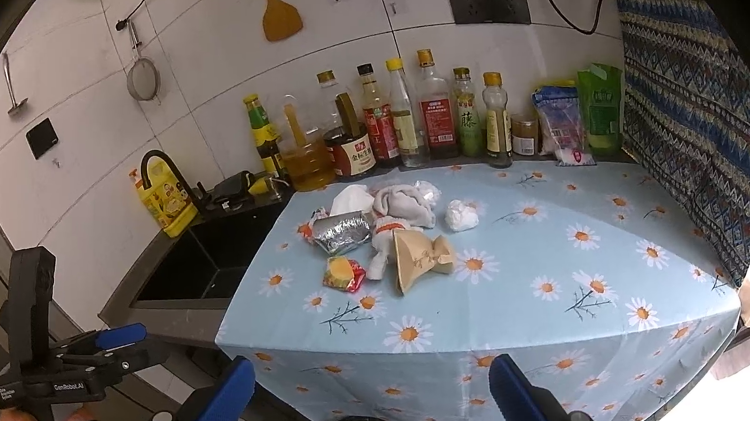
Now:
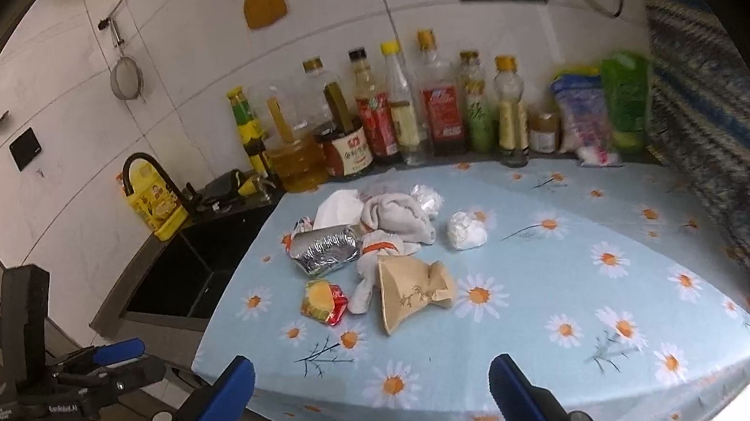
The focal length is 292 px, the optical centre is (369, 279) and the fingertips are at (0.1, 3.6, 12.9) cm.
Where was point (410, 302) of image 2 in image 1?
[421, 263]
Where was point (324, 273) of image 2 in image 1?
[342, 252]
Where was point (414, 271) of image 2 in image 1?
[422, 242]
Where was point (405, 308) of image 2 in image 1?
[417, 269]
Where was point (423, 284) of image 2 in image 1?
[430, 252]
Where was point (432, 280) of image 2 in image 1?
[436, 250]
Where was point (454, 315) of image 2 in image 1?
[455, 280]
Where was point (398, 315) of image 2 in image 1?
[411, 275]
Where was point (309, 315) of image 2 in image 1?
[330, 285]
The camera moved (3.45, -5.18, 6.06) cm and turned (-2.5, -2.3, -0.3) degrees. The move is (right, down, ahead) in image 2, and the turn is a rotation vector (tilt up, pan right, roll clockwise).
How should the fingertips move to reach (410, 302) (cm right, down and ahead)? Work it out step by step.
Same point in image 1: (421, 263)
Lens distortion: small
With the camera's turn undone = (421, 263) rotated by (2.5, 2.3, 0.3) degrees = (434, 250)
Parallax in y = 250 - 302 = -52 px
Pixels from centre = 250 - 279 = -29 px
Depth = (focal length * move down - pixels from centre * move ahead) / parallax = (292 * (-5.18) - (-29) * 6.06) / (-52) = (-1512.56 - (-175.74)) / (-52) = -1336.82 / (-52) = 25.7 cm
Right of the camera = (x - centre x) * depth / focal length = (410 - 369) * 25.7 / 292 = 3.6 cm
Down from the camera = (y - centre y) * depth / focal length = (302 - 279) * 25.7 / 292 = 2.0 cm
From the fingertips = (right, down, depth) - fingertips = (3.6, 2.0, 25.7) - (0.1, 3.6, 12.9) = (3.5, -1.6, 12.8) cm
Between the fingers? no
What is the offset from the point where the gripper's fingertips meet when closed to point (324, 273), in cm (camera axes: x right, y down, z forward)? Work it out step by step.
Same point in image 1: (342, 252)
Lens distortion: small
With the camera's turn undone = (342, 252) rotated by (2.5, 2.3, 0.3) degrees = (354, 239)
Parallax in y = 239 - 273 = -34 px
Pixels from centre = 239 - 279 = -40 px
Depth = (focal length * move down - pixels from centre * move ahead) / parallax = (292 * (-5.18) - (-40) * 6.06) / (-34) = (-1512.56 - (-242.4)) / (-34) = -1270.16 / (-34) = 37.4 cm
Right of the camera = (x - centre x) * depth / focal length = (324 - 369) * 37.4 / 292 = -5.8 cm
Down from the camera = (y - centre y) * depth / focal length = (273 - 279) * 37.4 / 292 = -0.8 cm
From the fingertips = (right, down, depth) - fingertips = (-5.8, -0.8, 37.4) - (0.1, 3.6, 12.9) = (-5.9, -4.4, 24.5) cm
Between the fingers? no
